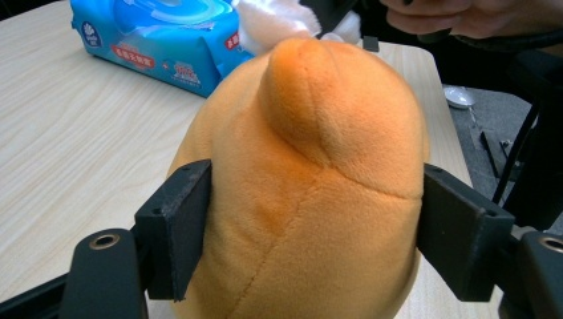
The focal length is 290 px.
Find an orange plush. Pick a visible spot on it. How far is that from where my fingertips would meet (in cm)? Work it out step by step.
Where the fingertips would meet: pixel (306, 178), depth ≈ 11.4 cm
Orange plush: pixel (307, 129), depth ≈ 6.7 cm
Ahead = object depth − fingertip depth = 6.7 − 11.4 = -4.7 cm
Right of the fingertips ≈ -0.4 cm
Down from the fingertips ≈ -1.4 cm
Total distance = √(ahead² + right² + down²) = √((-4.7)² + (-0.4)² + (-1.4)²) = 4.9 cm
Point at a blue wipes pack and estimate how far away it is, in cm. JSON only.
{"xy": [169, 37], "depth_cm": 25.9}
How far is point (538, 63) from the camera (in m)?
0.291
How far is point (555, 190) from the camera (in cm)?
37.0
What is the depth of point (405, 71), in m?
0.348
